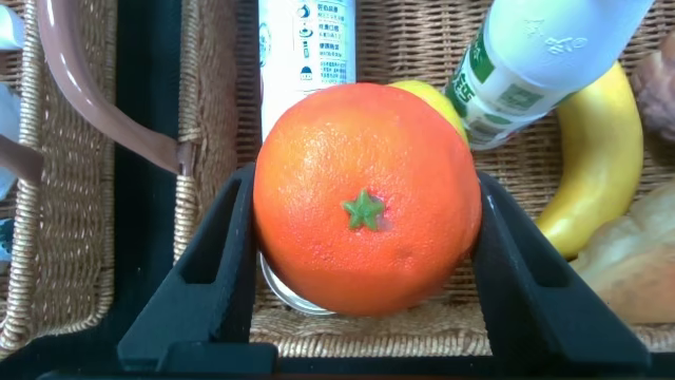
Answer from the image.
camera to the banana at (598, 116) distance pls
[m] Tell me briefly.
The depth of the banana at (598, 116) is 0.192 metres.

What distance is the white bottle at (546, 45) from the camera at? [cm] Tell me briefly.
The depth of the white bottle at (546, 45) is 11.8 centimetres.

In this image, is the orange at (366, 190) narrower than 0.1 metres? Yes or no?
yes

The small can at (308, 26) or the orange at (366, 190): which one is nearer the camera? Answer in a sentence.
When the small can at (308, 26) and the orange at (366, 190) are compared by distance to the camera, the closer is the orange.

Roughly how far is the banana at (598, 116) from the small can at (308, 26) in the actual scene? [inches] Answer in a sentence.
The segment joining the banana at (598, 116) and the small can at (308, 26) has a length of 6.7 inches.

